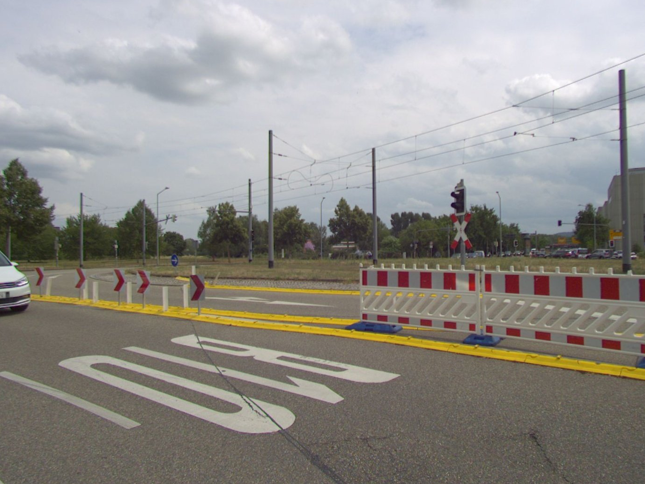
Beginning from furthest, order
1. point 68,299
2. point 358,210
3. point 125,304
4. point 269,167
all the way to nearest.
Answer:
point 358,210, point 269,167, point 68,299, point 125,304

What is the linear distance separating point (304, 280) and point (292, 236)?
62082 mm

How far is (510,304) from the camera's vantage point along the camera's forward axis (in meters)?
9.56

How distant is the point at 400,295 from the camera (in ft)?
38.2

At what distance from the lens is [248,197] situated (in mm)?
48807

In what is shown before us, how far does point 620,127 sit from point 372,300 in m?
15.8

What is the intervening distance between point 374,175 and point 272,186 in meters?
8.76

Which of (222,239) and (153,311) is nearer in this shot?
(153,311)

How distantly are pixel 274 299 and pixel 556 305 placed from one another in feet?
20.7

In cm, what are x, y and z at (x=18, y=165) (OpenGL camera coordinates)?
(-3212, 784, -4984)

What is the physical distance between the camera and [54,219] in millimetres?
51888

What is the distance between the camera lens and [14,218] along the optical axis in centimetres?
4816

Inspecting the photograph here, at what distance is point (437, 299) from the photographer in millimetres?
11011

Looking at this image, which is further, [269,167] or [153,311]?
[269,167]

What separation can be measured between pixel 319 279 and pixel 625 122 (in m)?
14.9

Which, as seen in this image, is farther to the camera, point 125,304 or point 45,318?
point 125,304

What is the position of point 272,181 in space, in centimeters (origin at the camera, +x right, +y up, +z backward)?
(-321, 382, -3018)

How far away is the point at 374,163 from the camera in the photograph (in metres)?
35.1

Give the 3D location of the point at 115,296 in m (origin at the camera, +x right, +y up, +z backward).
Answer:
(-5.68, -1.46, -12.92)

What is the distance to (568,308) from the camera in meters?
8.95

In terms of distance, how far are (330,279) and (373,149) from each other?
2059cm

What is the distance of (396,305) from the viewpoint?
401 inches

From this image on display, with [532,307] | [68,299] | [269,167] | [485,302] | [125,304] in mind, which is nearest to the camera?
[532,307]
